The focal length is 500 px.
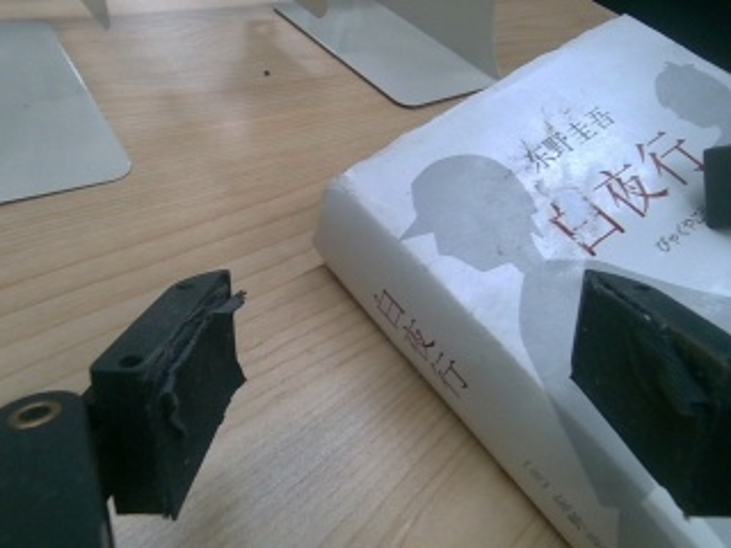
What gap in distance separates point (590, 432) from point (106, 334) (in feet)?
0.439

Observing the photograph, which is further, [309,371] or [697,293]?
[309,371]

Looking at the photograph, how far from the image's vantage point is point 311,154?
0.227 meters

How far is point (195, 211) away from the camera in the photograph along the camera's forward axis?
0.616 ft

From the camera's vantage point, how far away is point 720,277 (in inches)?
5.28

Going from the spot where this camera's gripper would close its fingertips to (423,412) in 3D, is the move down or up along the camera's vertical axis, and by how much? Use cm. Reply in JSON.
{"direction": "down", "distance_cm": 3.6}

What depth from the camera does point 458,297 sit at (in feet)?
0.444

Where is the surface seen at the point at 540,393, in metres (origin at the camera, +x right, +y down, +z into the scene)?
(0.043, 0.030, 0.123)

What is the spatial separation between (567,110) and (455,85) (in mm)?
143

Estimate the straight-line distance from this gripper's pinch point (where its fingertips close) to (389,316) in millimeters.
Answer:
43

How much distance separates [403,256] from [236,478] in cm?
7.5

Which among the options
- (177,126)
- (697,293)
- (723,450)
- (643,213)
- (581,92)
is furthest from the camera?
(177,126)

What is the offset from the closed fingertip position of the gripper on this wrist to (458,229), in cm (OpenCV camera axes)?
(2.1, -2.1, 3.5)

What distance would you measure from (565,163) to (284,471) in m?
0.127

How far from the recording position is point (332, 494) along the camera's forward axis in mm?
133

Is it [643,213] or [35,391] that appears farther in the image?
[643,213]

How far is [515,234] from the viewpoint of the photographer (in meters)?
0.149

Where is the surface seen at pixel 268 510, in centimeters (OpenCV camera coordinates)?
(-2.5, 6.1, 12.7)

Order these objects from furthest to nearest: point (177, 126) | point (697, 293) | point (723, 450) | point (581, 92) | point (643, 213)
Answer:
point (177, 126)
point (581, 92)
point (643, 213)
point (697, 293)
point (723, 450)

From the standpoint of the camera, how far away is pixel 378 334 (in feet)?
0.560

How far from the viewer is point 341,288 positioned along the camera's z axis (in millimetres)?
179

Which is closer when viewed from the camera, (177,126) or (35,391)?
(35,391)

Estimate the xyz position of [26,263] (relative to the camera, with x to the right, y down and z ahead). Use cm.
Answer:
(-10.9, -0.3, 15.6)

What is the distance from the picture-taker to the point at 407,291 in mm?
145

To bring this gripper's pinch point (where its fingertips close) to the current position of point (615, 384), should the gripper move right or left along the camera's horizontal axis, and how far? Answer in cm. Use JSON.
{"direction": "right", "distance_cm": 3.7}

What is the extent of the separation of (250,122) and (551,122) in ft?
0.443

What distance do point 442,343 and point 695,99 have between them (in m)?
0.130
